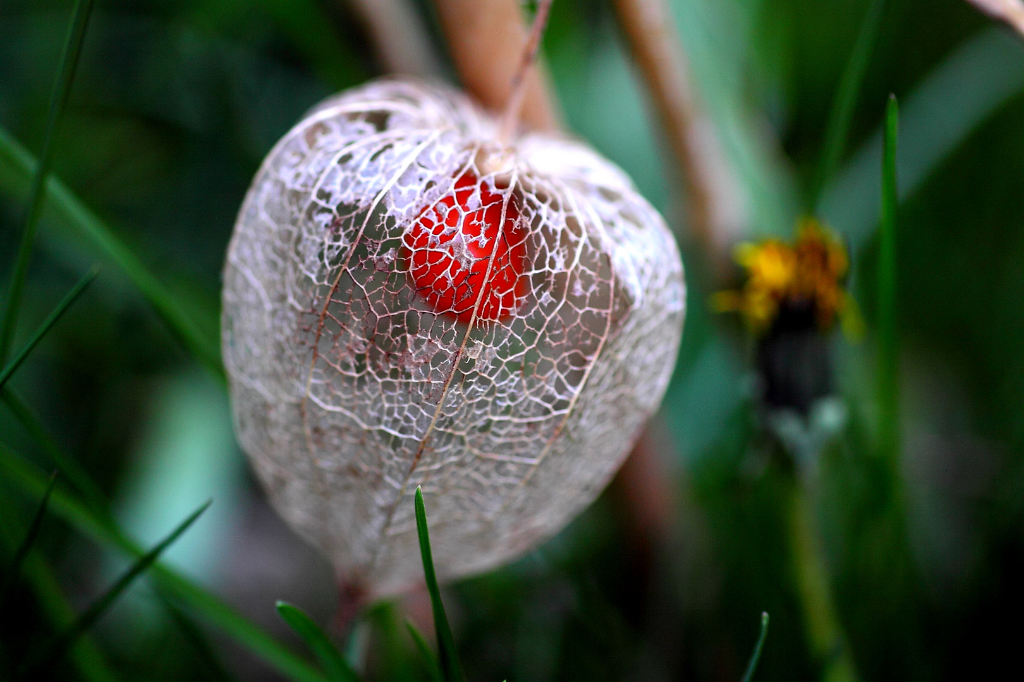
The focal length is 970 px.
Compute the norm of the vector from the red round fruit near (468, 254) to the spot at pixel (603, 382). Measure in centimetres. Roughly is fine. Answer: 2
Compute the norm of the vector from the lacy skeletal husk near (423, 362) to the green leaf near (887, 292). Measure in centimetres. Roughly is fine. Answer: 6
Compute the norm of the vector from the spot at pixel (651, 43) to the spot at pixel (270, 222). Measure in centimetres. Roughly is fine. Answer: 6
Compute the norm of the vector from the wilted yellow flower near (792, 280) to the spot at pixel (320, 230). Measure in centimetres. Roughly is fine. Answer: 7
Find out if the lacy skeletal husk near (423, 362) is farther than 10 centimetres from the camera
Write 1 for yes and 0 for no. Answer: 0
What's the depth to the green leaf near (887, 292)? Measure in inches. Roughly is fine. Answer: 4
